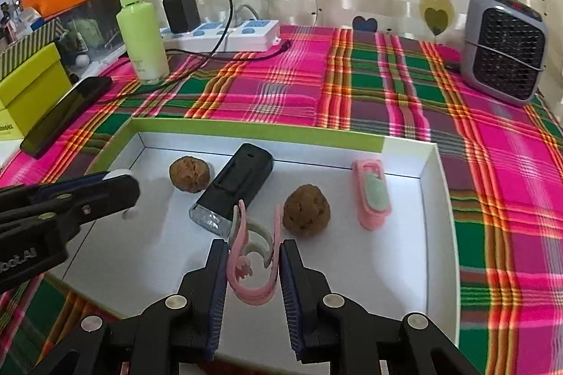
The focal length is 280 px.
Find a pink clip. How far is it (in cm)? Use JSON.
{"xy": [241, 247], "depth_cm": 11.3}
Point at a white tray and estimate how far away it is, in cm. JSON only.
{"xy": [133, 259], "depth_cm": 17.3}
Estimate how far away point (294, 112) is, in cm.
25.3
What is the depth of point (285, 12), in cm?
43.8
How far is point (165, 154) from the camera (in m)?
0.24
